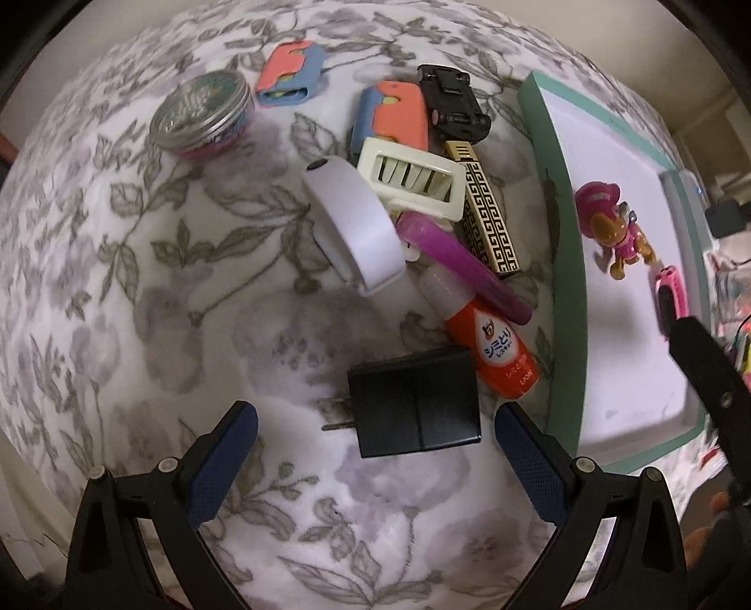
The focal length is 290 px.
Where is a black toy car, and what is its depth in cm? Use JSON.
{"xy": [452, 100], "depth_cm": 13.2}
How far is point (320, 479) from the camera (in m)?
0.128
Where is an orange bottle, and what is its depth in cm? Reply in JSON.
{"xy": [492, 346], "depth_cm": 12.2}
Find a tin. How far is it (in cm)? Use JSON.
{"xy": [202, 110], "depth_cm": 11.4}
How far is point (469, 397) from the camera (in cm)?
10.6
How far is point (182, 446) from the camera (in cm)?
12.2
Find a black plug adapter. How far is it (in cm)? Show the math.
Location: (415, 403)
Opposite edges: (352, 413), (478, 391)
Size in pixels = sqrt((478 - 352)^2 + (413 - 391)^2) = 128 px
Actual size ≈ 5.1 cm
Distance from the camera = focal length * actual size / size in pixels = 290 * 5.1 / 128 = 11.6 cm
